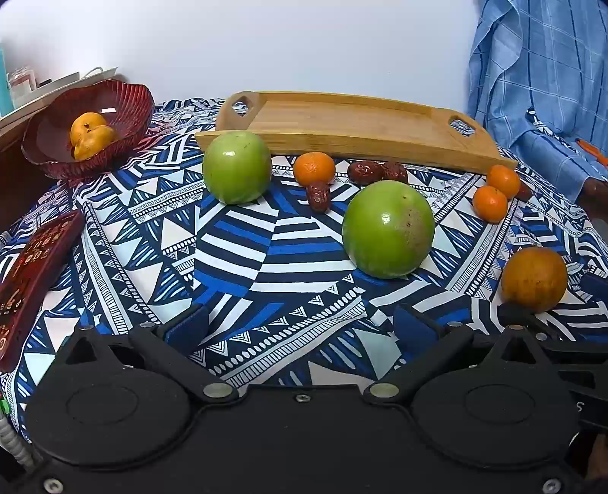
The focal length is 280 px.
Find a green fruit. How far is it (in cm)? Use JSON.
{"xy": [389, 222], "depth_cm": 14.2}
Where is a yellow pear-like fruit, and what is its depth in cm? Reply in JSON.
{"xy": [102, 136], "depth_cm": 27.3}
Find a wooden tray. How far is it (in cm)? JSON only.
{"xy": [323, 122], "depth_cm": 35.9}
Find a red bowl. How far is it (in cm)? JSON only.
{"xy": [132, 124], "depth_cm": 34.3}
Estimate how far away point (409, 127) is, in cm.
37.4
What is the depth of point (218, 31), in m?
0.509
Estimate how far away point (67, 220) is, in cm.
19.1
